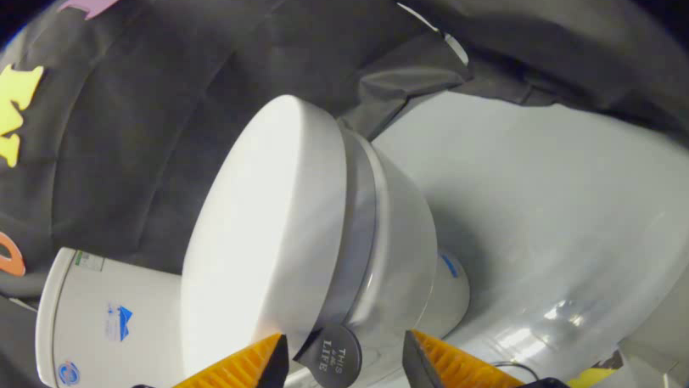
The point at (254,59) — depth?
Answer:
72.3 centimeters
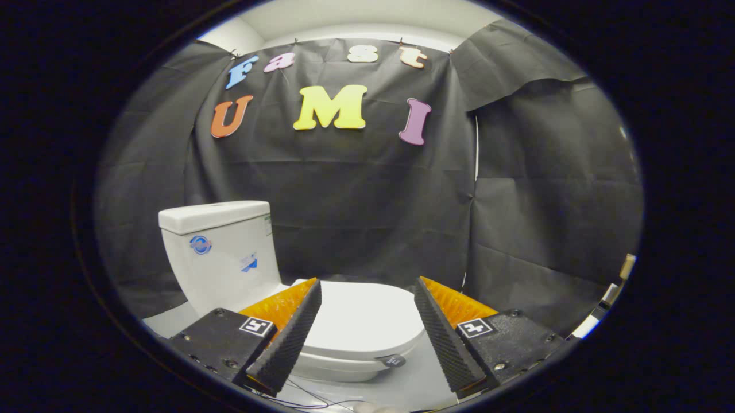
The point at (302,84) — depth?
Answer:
80.4 centimeters
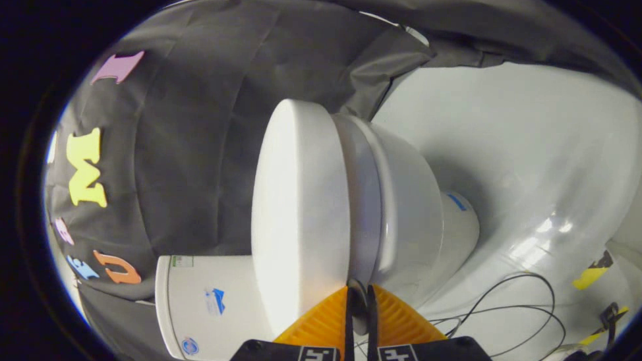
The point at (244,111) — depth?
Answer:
78.5 centimeters
